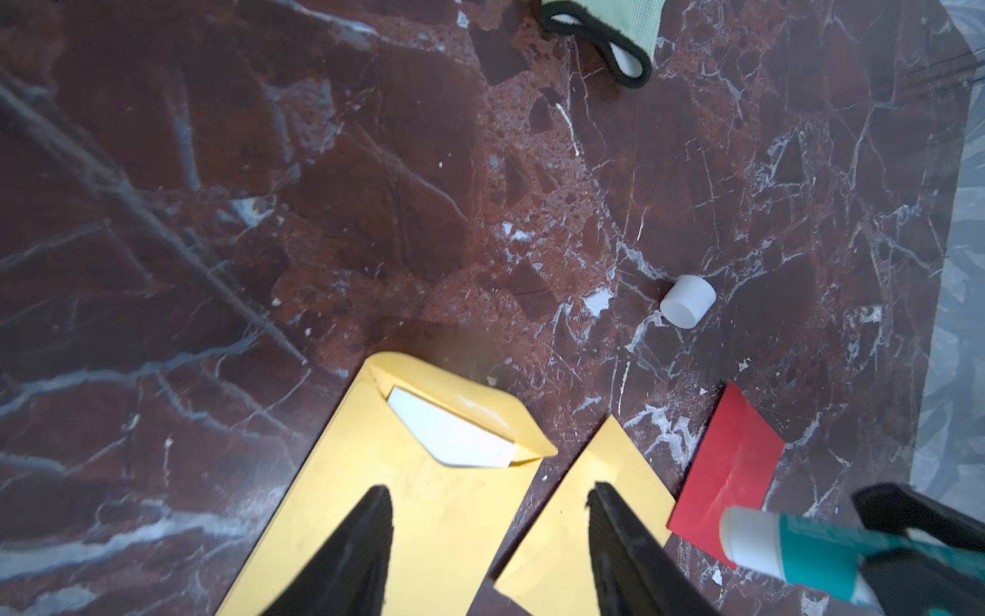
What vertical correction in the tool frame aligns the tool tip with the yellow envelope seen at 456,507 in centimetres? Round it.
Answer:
Down by 7cm
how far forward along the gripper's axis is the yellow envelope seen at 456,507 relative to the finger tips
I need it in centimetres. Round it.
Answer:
5cm
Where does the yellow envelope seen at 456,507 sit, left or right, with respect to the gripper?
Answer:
Left
